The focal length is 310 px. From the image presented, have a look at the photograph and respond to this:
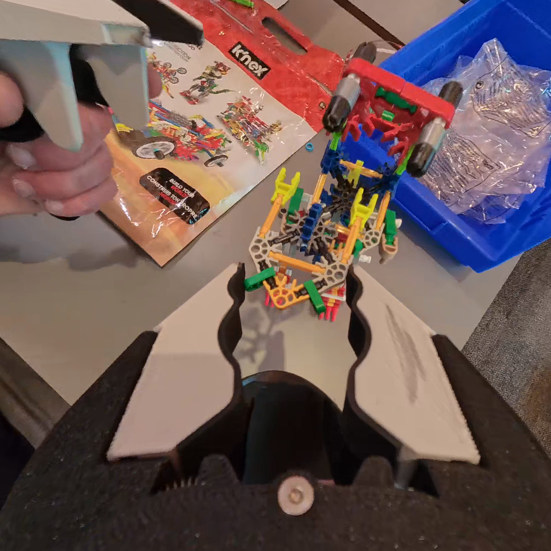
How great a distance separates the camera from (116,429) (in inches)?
2.59

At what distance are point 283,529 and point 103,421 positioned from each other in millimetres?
46

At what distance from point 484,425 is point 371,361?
28 mm

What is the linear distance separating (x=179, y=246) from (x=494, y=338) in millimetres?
1225

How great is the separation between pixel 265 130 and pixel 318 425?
1.067ft

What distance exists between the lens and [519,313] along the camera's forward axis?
44.15 inches

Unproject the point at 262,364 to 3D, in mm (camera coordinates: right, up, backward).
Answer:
(-11, -85, -285)

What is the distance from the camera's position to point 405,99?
0.400 ft

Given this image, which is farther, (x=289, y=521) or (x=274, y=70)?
(x=274, y=70)

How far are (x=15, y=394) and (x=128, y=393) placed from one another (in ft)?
1.285

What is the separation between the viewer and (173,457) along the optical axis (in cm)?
6.0

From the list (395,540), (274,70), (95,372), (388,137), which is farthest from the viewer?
(274,70)

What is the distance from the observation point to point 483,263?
29.4 cm

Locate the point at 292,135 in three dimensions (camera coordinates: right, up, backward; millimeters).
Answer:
(22, 164, -378)

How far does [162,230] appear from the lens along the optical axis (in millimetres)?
308

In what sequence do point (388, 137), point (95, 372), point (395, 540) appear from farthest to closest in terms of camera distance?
1. point (95, 372)
2. point (388, 137)
3. point (395, 540)

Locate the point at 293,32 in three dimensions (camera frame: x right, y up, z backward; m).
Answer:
(0.026, 0.320, -0.434)

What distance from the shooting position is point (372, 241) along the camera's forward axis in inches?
6.68

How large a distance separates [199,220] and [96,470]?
11.23 inches

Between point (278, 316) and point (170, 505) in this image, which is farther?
point (278, 316)

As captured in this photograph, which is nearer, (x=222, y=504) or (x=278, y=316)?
(x=222, y=504)

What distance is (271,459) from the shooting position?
0.616 feet

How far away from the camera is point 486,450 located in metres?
0.057
